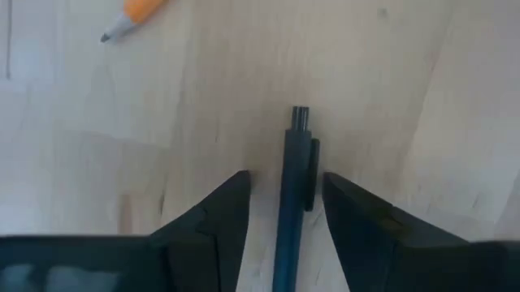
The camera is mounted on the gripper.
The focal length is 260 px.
Question: What is the Euclidean distance from the gripper fingertips to the dark pen? Use a full sentence.
Answer: The Euclidean distance from the gripper fingertips to the dark pen is 1.5 centimetres.

